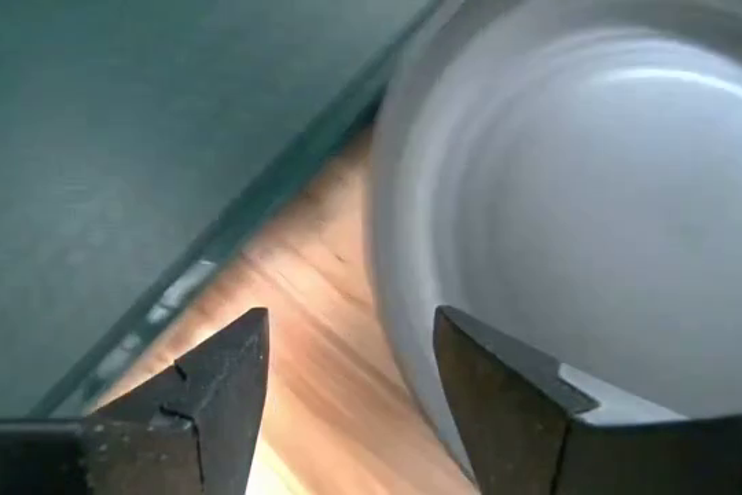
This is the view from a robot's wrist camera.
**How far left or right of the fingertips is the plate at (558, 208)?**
That's 3.3 inches to the right.

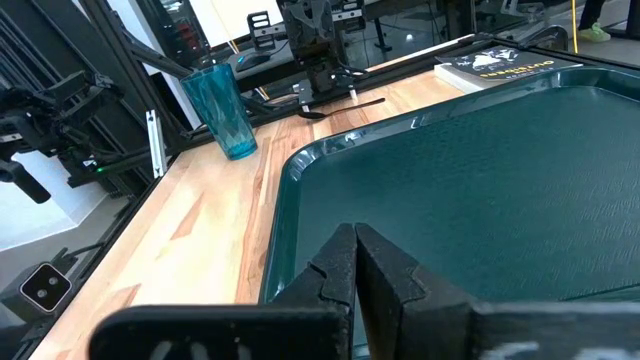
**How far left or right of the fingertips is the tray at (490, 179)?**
That's 6.2 inches to the right.

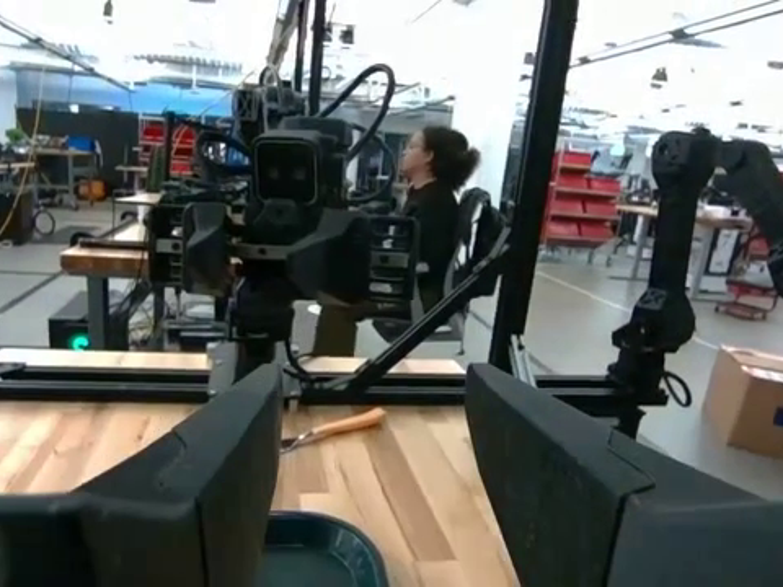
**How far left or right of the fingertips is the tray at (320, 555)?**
That's 0.9 inches to the left.

